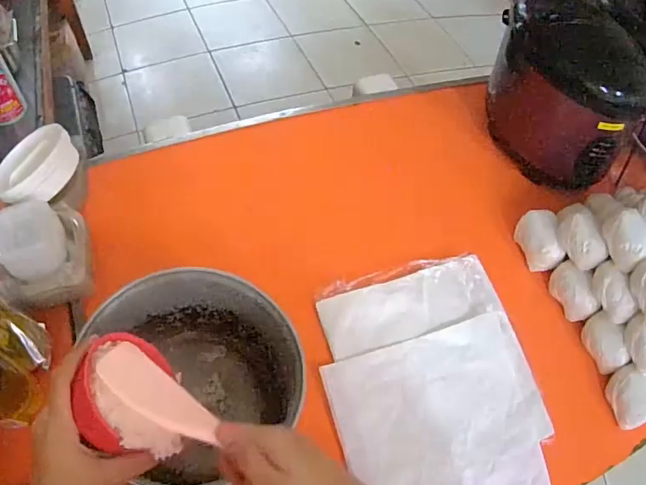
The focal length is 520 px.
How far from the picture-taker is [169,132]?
0.811 m

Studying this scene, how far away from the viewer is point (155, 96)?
6.522 feet

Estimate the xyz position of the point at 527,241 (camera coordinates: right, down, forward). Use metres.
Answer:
(0.307, -0.007, 0.727)

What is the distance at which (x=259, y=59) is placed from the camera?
2138 mm

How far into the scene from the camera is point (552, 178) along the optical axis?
0.798 m

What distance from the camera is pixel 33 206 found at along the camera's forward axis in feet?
1.858

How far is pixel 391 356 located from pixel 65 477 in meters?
0.423

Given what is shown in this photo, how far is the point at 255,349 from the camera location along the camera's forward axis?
23.88 inches

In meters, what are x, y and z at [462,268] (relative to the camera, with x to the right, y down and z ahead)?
(0.196, 0.031, 0.705)

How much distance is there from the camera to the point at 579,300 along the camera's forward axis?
672 mm

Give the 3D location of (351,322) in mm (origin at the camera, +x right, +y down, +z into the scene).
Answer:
(38, 99, 659)

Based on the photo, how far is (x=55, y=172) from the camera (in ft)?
2.020

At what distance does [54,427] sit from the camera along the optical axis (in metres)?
0.309
